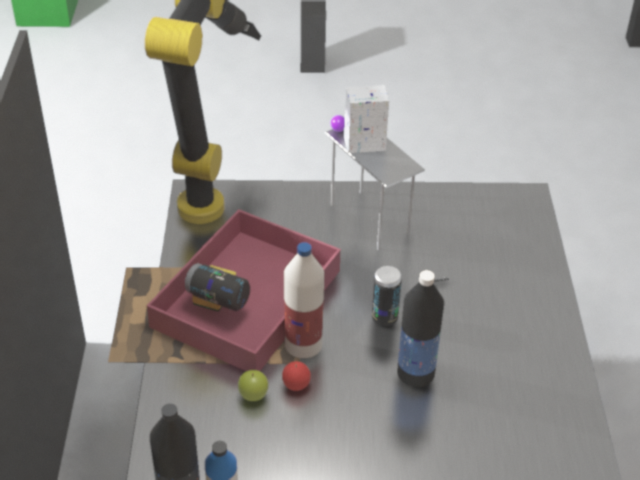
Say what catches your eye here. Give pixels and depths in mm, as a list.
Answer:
- box [366,118]: 2667 mm
- bottle [304,304]: 2414 mm

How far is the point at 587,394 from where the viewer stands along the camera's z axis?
247.0 centimetres

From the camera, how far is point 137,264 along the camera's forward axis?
3.751 metres

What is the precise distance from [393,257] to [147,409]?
29.97 inches

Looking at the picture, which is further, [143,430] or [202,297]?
[202,297]

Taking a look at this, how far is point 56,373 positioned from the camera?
306.6cm

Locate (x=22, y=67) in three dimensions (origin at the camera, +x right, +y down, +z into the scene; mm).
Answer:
(-729, -423, 2668)

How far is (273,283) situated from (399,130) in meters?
1.777

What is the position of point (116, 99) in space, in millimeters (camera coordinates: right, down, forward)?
(-836, -577, 4473)

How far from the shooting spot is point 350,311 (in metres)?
2.652

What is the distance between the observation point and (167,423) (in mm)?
2029

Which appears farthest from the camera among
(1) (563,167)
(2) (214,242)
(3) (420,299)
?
(1) (563,167)

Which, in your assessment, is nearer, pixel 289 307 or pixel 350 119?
pixel 289 307

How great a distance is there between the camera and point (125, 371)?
3.394 m

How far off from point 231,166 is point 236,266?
1.452m

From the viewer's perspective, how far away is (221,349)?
2.500 m

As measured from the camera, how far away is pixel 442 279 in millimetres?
2722

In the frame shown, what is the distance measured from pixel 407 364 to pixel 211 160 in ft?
2.439
